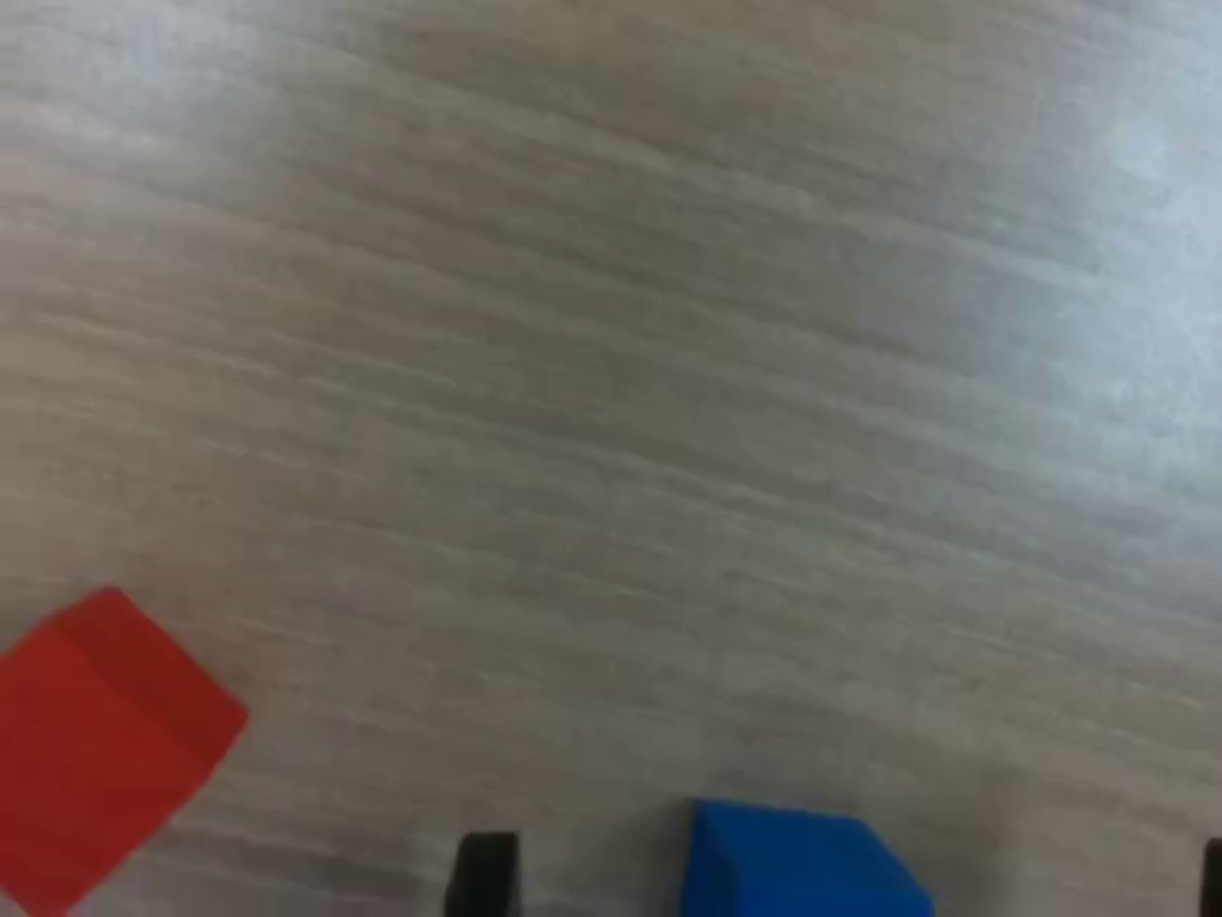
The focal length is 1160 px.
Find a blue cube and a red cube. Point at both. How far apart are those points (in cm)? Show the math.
Blue cube: pixel (757, 860), depth: about 14.8 cm
Red cube: pixel (117, 726), depth: about 13.1 cm
Offset across the image: about 7.6 cm
Depth offset = 14.8 - 13.1 = 1.7 cm
Straight-line distance = sqrt(offset across the image^2 + depth offset^2) = sqrt(7.6^2 + 1.7^2) = 7.8 cm
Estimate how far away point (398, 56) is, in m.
0.154
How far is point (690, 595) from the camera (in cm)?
16.4
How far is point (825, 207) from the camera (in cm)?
16.2
